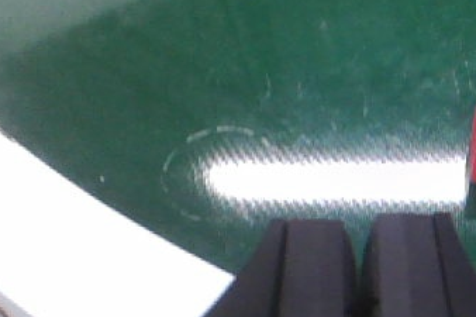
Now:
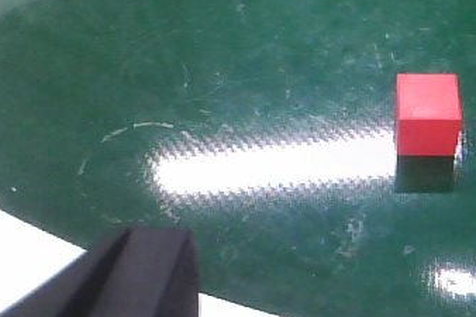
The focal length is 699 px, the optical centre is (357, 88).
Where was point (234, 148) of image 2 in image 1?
[310, 159]
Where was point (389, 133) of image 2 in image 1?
[463, 159]
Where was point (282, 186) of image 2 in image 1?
[355, 202]
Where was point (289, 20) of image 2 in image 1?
[370, 41]
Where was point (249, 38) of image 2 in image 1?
[331, 55]
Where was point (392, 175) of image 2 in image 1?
[463, 201]
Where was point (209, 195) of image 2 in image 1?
[284, 203]
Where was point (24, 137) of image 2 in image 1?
[115, 130]
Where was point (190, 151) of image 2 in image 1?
[269, 158]
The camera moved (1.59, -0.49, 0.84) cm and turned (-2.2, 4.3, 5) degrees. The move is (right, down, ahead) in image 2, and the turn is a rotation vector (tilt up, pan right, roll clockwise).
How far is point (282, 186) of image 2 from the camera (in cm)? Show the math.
In image 1: (355, 202)
Lens distortion: small
Corrected for the turn = (355, 202) rotated by (2.2, -4.3, -5) degrees = (311, 177)
Parallax in x = 311 - 282 = 29 px
Pixels from centre = 311 - 357 = -46 px
Depth = (focal length × move right - pixels from centre × move ahead) / parallax = (699 × 1.59 - (-46) × 0.84) / 29 = (1111.41 - (-38.64)) / 29 = 1150.05 / 29 = 39.7 cm
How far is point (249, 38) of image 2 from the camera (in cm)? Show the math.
In image 1: (331, 55)
Lens distortion: small
Corrected for the turn = (331, 55) rotated by (2.2, -4.3, -5) degrees = (274, 33)
Parallax in x = 274 - 249 = 25 px
Pixels from centre = 274 - 357 = -83 px
Depth = (focal length × move right - pixels from centre × move ahead) / parallax = (699 × 1.59 - (-83) × 0.84) / 25 = (1111.41 - (-69.72)) / 25 = 1181.13 / 25 = 47.2 cm
